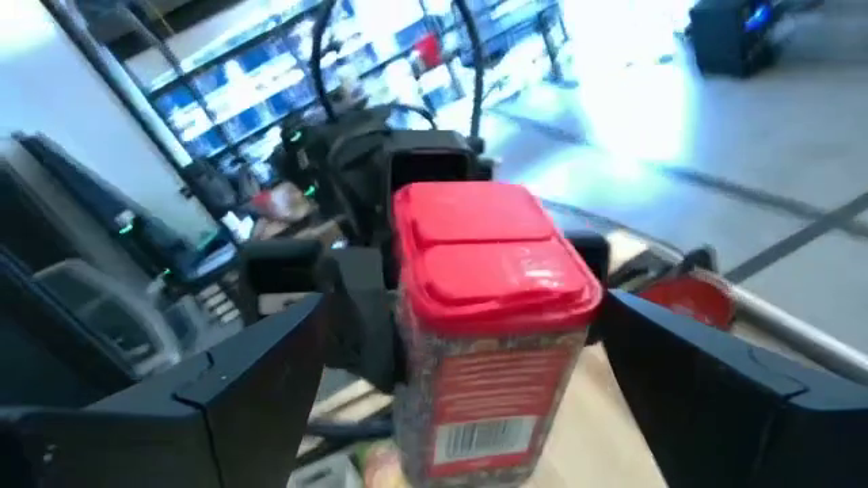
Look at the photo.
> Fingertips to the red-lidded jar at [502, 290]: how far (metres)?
0.012 m.
